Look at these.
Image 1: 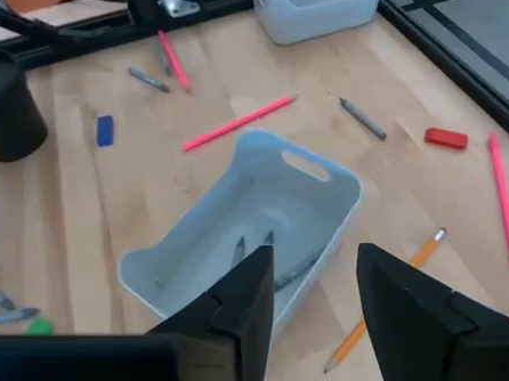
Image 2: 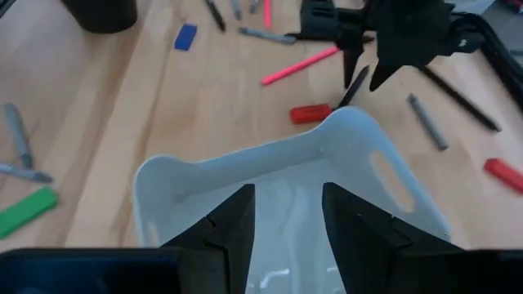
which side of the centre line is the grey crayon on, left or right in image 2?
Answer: right
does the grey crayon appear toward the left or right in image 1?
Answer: right
